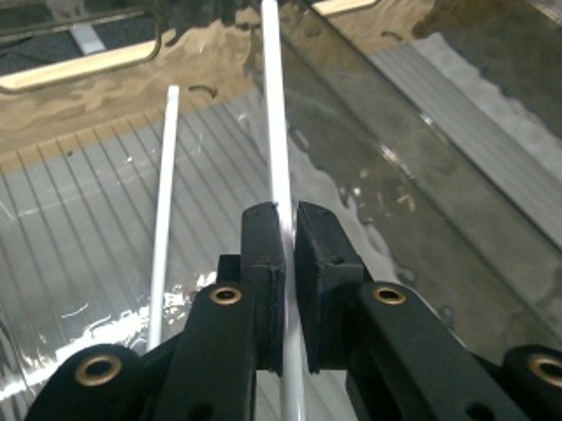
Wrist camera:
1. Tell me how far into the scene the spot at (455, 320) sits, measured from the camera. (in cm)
15.1 cm
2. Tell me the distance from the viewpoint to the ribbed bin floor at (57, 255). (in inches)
6.7 in
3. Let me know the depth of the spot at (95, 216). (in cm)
18.4 cm
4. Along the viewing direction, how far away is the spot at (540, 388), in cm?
5.5 cm
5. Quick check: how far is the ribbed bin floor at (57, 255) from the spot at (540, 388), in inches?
7.2 in
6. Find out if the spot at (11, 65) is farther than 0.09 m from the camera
Yes
